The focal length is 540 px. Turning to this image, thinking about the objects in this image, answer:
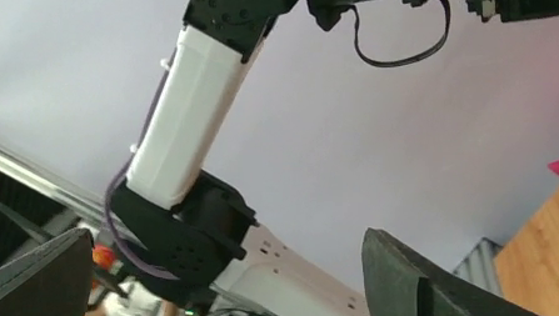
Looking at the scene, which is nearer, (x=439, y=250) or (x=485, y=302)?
(x=485, y=302)

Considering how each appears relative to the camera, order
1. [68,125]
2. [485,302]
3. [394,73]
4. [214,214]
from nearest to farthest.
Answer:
[485,302]
[214,214]
[394,73]
[68,125]

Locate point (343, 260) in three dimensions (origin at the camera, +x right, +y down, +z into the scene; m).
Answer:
(0.106, 0.172, 0.907)

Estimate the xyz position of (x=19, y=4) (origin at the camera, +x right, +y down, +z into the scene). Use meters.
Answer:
(-0.407, -0.240, 0.819)

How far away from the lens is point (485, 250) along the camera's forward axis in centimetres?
81.8

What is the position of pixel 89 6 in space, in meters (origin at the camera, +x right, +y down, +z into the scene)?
(-0.288, -0.229, 0.801)

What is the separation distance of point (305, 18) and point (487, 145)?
0.313 metres

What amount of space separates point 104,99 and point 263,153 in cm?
27.4

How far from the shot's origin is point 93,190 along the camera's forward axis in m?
0.946

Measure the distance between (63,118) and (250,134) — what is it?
0.328 metres

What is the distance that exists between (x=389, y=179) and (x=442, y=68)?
0.603 feet

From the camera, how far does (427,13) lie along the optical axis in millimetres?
718

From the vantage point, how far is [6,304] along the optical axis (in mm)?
91

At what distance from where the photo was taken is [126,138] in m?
0.886

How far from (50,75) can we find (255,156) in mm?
364

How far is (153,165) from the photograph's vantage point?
1.534 feet

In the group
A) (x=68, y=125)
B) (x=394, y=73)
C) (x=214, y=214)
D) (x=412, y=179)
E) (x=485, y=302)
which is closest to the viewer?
(x=485, y=302)

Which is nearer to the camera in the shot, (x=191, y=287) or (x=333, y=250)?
(x=191, y=287)

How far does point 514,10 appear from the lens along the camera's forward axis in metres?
0.313

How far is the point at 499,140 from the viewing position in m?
0.771

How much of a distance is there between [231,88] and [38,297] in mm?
324

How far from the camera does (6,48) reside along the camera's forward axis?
857 mm
